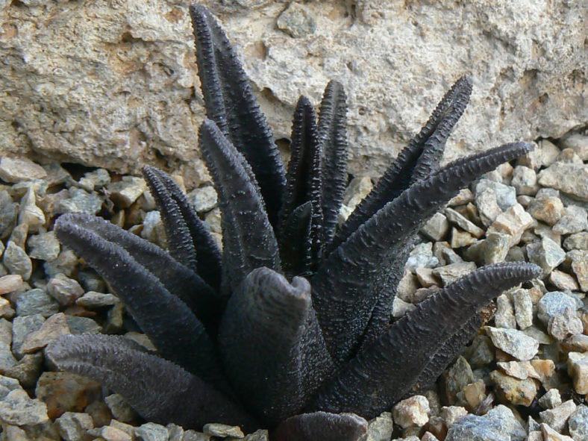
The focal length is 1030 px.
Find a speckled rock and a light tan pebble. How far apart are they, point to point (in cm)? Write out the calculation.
Speckled rock: pixel (66, 392), depth ≈ 19.0 cm
Light tan pebble: pixel (45, 333), depth ≈ 20.0 cm
Offset in the image plane ≈ 1.2 cm
Depth offset = 20.0 - 19.0 = 1.0 cm
Distance = √(offset in the image plane² + depth offset²) = √(1.2² + 1.0²) = 1.6 cm
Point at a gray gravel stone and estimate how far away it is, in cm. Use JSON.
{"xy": [513, 342], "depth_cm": 20.4}
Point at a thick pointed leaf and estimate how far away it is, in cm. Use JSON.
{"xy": [416, 343], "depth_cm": 17.9}
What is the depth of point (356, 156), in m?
0.252
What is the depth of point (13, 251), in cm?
21.8
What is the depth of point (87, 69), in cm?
23.0
